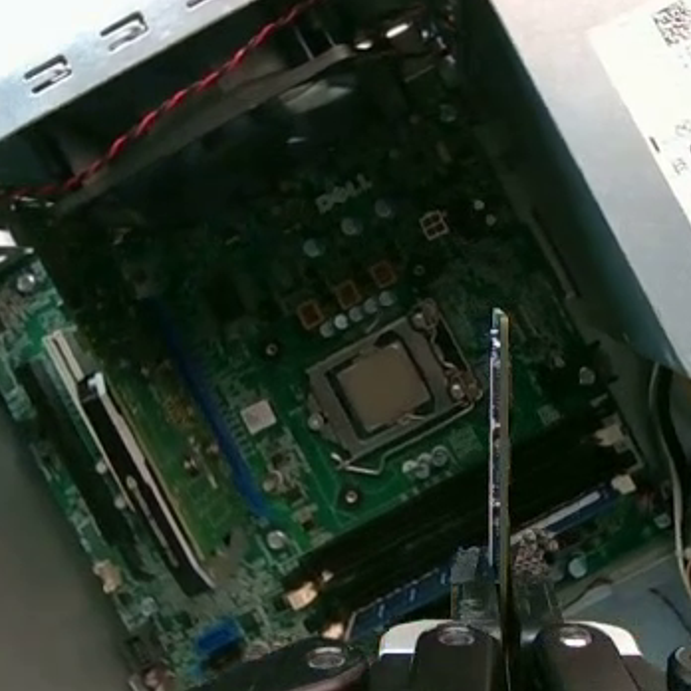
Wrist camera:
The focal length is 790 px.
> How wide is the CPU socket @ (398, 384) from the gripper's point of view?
48 mm
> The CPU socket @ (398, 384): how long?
67 mm
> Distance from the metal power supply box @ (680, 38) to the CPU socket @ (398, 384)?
196 mm
